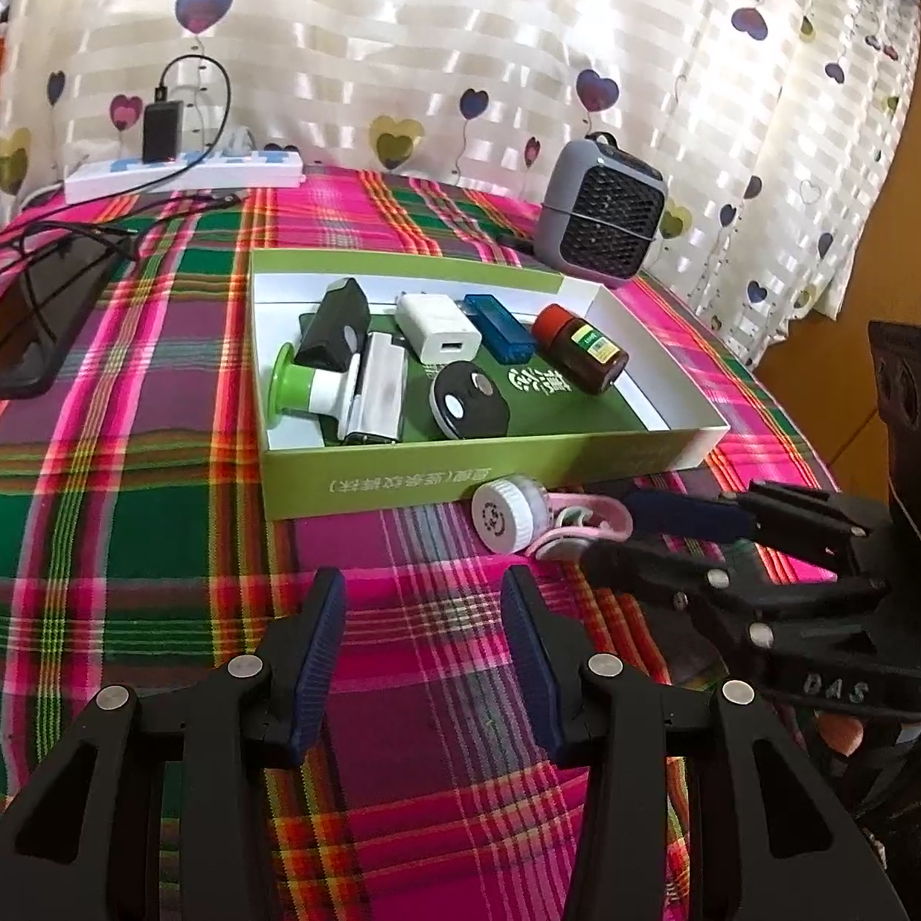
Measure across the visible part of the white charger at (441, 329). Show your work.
True span ≈ 4.0 cm
Edge pixels: (399, 329), (476, 329)
Span in the image = 476 - 399 = 77 px
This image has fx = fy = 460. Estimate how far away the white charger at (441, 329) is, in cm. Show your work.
Distance = focal length * true span / span in the image = 460 * 4.0 / 77 = 23.9 cm
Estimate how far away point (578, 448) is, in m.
0.174
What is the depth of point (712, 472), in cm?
24.0
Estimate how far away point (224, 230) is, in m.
0.293
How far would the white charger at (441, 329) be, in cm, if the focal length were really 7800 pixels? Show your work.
Distance = focal length * true span / span in the image = 7800 * 4.0 / 77 = 405.2 cm
